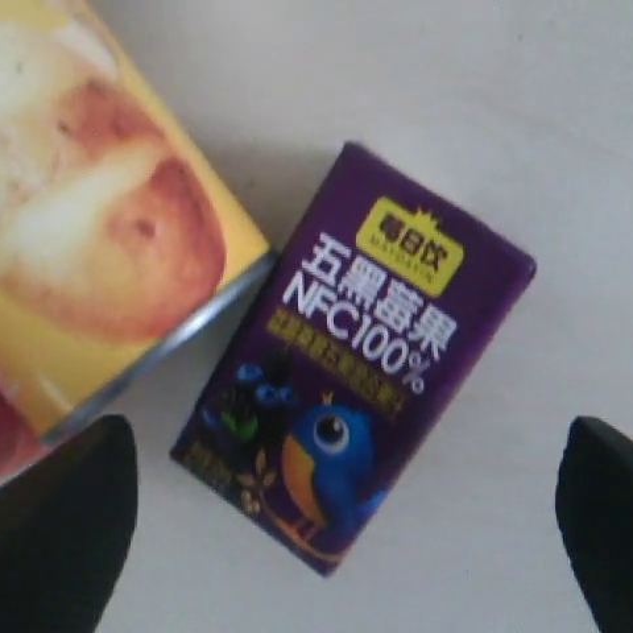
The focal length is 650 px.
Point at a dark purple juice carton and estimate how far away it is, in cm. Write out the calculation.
Pixel: (358, 409)
Opposite edges: (239, 508), (445, 202)
Size in the image = sqrt((445 - 239)**2 + (508 - 202)**2) = 369 px
Real size ~ 8.8 cm
Depth = focal length * real size / size in the image = 650 * 8.8 / 369 = 15.5 cm
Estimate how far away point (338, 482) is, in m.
0.150
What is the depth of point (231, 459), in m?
0.157
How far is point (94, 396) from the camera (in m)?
0.136
